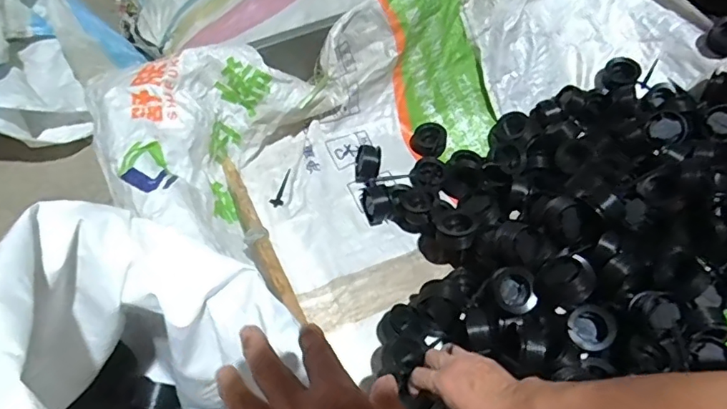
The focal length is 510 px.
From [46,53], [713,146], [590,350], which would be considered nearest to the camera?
[590,350]

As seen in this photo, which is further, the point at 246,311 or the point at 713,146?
the point at 713,146

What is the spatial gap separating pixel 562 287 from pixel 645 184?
210 millimetres

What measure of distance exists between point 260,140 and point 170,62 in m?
0.174

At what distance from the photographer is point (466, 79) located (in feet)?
2.979

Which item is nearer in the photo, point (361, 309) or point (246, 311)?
point (246, 311)

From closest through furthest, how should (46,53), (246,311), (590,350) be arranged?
(246,311), (590,350), (46,53)

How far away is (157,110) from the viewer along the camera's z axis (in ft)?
2.317

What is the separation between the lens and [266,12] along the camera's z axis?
2.892 ft

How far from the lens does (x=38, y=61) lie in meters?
1.050

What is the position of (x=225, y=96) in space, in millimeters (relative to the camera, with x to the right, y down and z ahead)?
(-215, -168, 797)

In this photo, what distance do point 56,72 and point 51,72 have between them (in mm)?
16

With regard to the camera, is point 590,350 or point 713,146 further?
point 713,146

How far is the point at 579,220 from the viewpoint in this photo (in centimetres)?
67.4

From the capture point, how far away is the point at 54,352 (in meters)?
0.467

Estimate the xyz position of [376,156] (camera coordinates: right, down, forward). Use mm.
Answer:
(21, -77, 822)

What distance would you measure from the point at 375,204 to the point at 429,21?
34.9 centimetres

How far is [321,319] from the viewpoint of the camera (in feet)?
2.342

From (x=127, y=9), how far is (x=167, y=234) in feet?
2.562

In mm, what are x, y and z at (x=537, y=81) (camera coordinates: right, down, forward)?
(302, -214, 895)

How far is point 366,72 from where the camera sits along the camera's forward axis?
88.3 cm

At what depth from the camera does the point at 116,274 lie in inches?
17.35

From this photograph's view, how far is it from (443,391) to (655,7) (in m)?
0.768
